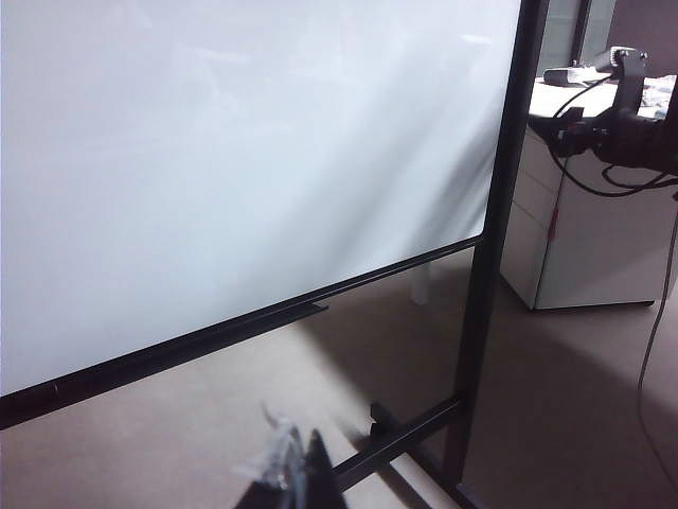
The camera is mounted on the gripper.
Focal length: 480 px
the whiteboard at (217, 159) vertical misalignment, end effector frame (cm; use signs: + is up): -6
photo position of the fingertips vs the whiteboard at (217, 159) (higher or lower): lower
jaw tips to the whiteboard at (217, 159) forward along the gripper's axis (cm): 37
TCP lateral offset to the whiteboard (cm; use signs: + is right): -12
